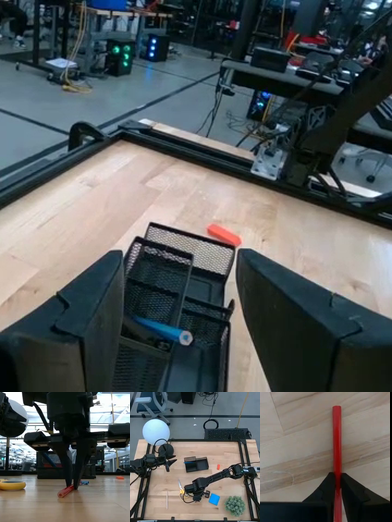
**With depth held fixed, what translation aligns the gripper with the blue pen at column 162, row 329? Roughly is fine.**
2 millimetres left / 93 millimetres down

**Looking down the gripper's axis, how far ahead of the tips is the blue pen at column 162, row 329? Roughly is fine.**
79 millimetres

